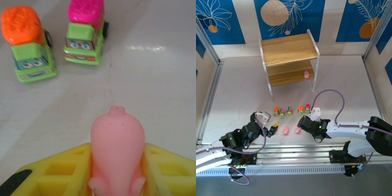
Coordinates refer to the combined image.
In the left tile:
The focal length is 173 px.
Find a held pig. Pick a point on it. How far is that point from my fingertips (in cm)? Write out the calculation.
Where the fingertips would meet: pixel (118, 152), depth ≈ 9.4 cm
Held pig: pixel (117, 139), depth ≈ 7.7 cm
Ahead = object depth - fingertip depth = 7.7 - 9.4 = -1.7 cm
Right of the fingertips ≈ 0.0 cm
Down from the fingertips ≈ -1.2 cm
Distance = sqrt(ahead^2 + right^2 + down^2) = sqrt((-1.7)^2 + 0.0^2 + (-1.2)^2) = 2.1 cm
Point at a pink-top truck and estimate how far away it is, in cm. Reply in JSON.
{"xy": [84, 28], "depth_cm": 12.3}
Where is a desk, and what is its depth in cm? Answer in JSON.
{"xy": [186, 73], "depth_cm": 14.6}
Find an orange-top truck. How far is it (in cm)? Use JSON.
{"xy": [29, 43], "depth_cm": 12.1}
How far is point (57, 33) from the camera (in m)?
0.156
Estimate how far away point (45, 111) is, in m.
0.138
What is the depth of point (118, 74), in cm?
14.6
